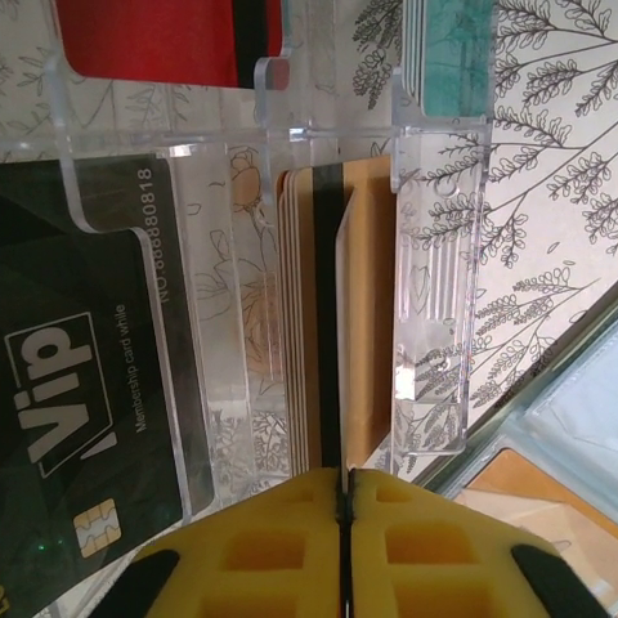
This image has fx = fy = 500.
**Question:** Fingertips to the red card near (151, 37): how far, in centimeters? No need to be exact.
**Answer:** 8 cm

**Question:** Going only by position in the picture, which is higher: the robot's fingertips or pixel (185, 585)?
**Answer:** the robot's fingertips

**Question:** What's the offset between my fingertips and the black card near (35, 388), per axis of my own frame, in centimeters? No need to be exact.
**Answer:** left by 6 cm, up by 2 cm, forward by 0 cm

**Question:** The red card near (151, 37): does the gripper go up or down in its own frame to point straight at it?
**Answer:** up

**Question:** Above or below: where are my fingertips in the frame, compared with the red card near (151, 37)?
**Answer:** below

